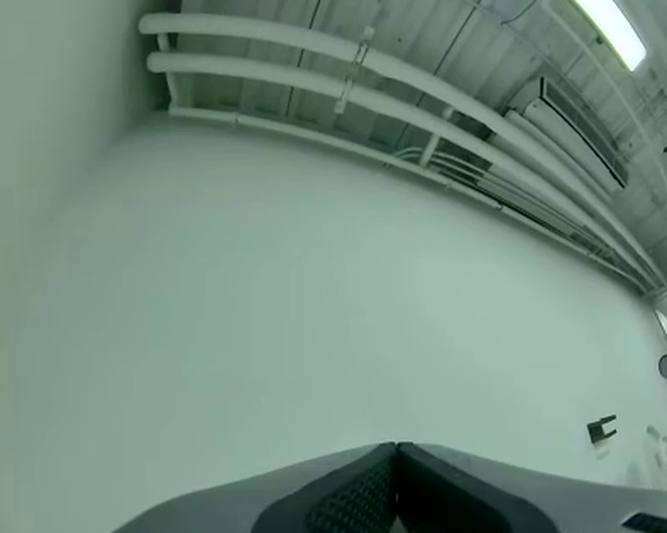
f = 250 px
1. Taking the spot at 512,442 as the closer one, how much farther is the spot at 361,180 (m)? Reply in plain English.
Close to 0.76 m.
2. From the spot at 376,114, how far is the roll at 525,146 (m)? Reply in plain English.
I don't see the roll anywhere in the frame.
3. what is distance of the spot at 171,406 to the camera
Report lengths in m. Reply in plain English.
0.51 m from the camera.
